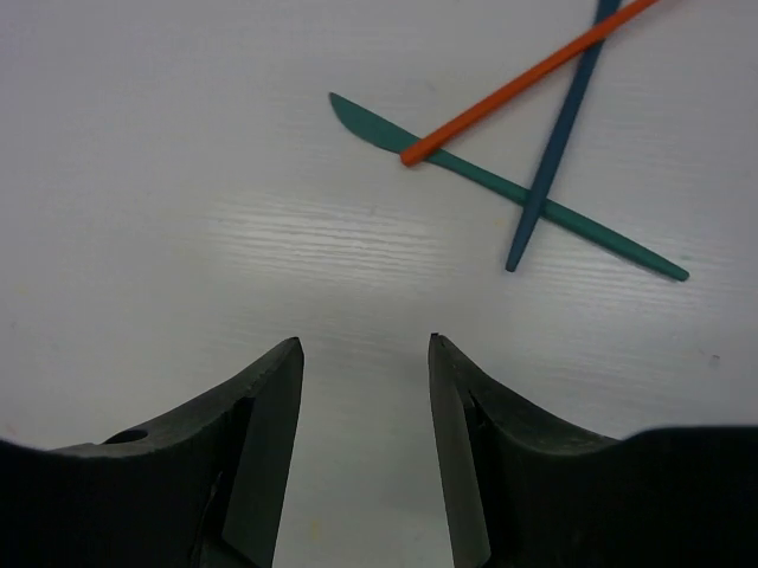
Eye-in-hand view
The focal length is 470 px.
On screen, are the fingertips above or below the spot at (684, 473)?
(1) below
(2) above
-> (2) above
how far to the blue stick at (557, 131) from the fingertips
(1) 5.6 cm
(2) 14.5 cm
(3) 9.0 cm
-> (2) 14.5 cm
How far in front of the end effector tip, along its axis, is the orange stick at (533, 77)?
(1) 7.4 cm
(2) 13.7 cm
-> (2) 13.7 cm
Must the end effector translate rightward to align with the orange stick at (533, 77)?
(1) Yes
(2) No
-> (1) Yes
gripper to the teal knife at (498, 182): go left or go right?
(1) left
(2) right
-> (2) right
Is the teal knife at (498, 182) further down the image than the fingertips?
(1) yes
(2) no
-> (2) no
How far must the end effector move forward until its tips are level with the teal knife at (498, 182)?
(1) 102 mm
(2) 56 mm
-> (1) 102 mm
